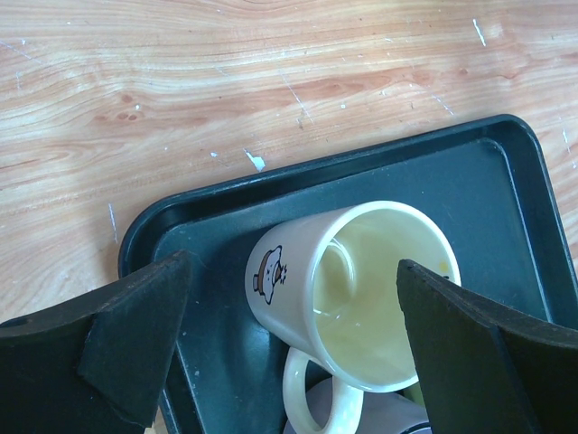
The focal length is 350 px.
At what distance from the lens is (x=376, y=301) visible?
212 millimetres

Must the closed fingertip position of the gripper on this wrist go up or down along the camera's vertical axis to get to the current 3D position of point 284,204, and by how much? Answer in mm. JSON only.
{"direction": "up", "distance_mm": 29}

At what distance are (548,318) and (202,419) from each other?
1.026 ft

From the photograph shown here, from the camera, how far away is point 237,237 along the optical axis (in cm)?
22.1

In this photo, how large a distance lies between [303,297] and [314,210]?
0.112 m

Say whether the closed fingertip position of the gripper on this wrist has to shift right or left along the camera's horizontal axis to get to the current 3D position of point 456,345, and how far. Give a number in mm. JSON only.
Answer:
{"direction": "right", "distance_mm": 44}

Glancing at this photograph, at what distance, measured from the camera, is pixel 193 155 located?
21.6 centimetres

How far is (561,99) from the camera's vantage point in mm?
359

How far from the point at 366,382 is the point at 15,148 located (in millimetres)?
207

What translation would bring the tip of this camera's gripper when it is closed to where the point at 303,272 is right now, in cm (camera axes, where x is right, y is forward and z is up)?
(0.4, -0.9, -0.2)

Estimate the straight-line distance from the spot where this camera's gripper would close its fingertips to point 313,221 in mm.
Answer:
28

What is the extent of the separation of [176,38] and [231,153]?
0.257 ft

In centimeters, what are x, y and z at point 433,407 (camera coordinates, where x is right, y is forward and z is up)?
(4.3, 10.9, -5.8)

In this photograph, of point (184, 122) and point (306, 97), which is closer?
point (184, 122)

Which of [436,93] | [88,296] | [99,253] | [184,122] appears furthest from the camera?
[436,93]

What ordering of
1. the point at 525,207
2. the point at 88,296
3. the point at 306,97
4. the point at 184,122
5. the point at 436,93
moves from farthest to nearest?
the point at 525,207 > the point at 436,93 > the point at 306,97 > the point at 184,122 > the point at 88,296

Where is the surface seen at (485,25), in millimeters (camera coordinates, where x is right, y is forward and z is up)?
(178, 325, 181)

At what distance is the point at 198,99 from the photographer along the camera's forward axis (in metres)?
0.220

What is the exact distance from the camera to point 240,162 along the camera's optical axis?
0.227 metres

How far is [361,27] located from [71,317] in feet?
0.909

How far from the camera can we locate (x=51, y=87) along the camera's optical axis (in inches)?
7.48

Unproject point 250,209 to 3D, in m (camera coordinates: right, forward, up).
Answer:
(-0.028, 0.226, 0.007)

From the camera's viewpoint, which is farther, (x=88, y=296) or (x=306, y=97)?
(x=306, y=97)

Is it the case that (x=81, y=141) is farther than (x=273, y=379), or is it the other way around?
(x=273, y=379)

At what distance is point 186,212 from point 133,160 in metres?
0.044

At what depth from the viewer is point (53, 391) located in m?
0.067

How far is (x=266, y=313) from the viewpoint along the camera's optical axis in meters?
0.187
